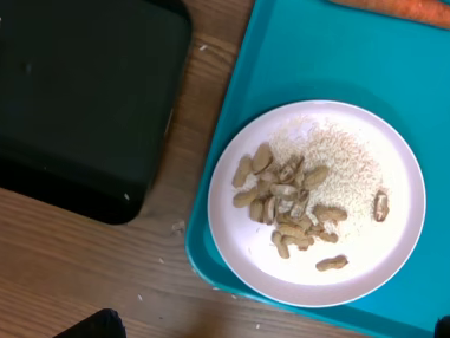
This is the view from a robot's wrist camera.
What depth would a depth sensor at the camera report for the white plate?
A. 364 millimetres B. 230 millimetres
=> A. 364 millimetres
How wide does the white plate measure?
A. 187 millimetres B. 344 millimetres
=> A. 187 millimetres
